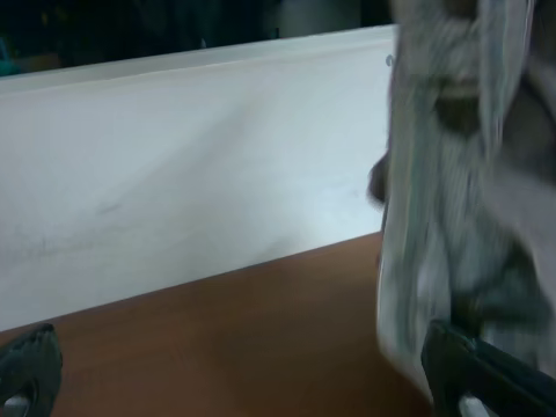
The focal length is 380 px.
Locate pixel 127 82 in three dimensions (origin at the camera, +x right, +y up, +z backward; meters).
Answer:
(-0.223, 0.187, -0.539)

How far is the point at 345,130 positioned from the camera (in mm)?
699

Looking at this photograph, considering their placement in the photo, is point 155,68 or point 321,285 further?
point 321,285

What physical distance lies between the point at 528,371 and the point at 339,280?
1.905ft

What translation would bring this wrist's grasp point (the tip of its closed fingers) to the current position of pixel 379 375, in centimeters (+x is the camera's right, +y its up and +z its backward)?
(12.8, -16.4, -35.9)

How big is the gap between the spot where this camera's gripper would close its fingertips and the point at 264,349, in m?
0.44

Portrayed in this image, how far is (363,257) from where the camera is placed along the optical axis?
70.3 cm

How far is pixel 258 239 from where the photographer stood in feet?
2.31

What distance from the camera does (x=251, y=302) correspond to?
605 millimetres

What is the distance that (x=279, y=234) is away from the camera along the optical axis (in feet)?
2.35

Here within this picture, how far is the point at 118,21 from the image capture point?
1.824 ft

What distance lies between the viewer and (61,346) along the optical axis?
53.7cm

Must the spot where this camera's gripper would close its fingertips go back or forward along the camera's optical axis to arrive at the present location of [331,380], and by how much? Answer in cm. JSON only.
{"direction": "forward", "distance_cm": 35.6}

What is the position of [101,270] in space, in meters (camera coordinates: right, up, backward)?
(-0.300, -0.105, -0.612)

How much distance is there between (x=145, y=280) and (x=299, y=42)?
0.49 metres

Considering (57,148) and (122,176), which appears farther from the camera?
(122,176)

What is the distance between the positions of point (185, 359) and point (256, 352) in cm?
9.6

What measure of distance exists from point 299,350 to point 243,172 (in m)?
0.31

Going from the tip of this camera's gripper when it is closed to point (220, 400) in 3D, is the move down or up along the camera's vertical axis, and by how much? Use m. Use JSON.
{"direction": "down", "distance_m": 0.191}

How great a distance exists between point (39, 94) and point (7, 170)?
0.402 ft

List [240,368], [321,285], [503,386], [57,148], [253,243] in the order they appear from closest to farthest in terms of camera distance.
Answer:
[503,386] → [240,368] → [57,148] → [321,285] → [253,243]

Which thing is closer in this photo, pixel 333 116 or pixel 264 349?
pixel 264 349

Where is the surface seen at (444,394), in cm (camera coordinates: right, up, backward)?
(3.8, -4.3, -8.9)

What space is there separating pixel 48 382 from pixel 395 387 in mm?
430

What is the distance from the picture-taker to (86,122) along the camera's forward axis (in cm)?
53.4

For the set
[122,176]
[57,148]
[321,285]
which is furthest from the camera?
[321,285]

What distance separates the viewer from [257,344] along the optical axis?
0.52m
